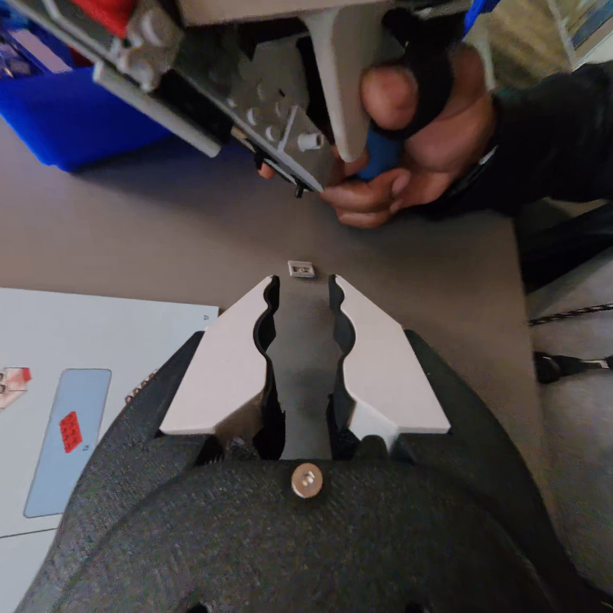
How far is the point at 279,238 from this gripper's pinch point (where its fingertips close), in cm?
4.4

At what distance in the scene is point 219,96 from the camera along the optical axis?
7.3cm

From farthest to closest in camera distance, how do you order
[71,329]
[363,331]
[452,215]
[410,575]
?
[452,215] > [71,329] > [363,331] > [410,575]

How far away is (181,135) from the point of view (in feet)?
0.257

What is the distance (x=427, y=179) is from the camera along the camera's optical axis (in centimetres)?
17.9

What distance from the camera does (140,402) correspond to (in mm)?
69

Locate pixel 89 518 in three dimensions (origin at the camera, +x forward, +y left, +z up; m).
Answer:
(0.049, 0.041, -0.040)

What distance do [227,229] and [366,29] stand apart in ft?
0.380

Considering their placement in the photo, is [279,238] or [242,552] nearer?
[242,552]

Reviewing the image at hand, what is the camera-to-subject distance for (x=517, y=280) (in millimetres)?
260

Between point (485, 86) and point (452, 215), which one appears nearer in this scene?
point (485, 86)

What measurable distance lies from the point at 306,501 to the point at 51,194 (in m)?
0.188

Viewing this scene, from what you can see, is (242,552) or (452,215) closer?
(242,552)

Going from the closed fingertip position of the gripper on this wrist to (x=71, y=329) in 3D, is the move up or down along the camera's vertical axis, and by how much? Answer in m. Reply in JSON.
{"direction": "down", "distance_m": 0.027}

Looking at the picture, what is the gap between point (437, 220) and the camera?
246 millimetres

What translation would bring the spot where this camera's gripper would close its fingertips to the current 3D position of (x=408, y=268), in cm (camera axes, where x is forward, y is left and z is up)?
(6.0, -8.4, 1.5)

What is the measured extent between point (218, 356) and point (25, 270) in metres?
0.117

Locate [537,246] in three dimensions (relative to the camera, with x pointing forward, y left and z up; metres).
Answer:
(0.323, -0.291, 0.075)

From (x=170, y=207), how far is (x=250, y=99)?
0.334 feet

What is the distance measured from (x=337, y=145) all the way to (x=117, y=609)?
0.132 m

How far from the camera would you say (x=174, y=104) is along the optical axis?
0.234 feet

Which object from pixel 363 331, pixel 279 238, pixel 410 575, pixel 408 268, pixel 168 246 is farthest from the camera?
pixel 408 268

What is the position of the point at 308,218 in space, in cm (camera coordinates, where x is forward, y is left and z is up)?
(19.2, -0.2, 6.6)

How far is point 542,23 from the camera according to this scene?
3.677 metres

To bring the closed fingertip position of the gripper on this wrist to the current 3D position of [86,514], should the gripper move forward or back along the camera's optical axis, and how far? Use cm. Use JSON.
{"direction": "back", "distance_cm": 10.3}

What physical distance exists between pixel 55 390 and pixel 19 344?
0.084 ft

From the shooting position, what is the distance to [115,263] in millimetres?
137
